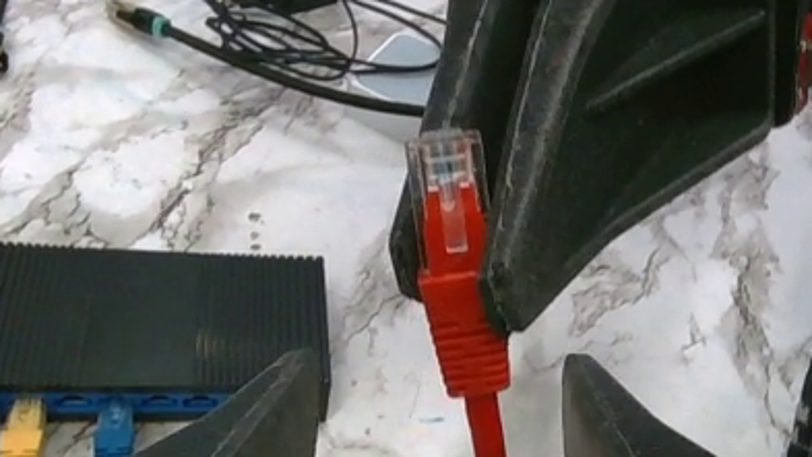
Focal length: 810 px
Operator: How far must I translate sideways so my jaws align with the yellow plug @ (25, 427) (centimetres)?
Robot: Left: 14.8cm
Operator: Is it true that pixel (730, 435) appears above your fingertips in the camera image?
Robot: No
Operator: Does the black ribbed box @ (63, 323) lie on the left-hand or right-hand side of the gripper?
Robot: Left
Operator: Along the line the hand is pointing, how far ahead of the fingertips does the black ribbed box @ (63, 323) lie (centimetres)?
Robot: About 9.4cm
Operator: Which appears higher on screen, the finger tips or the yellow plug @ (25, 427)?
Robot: The finger tips
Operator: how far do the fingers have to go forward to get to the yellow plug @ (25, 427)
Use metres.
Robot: About 0.055m
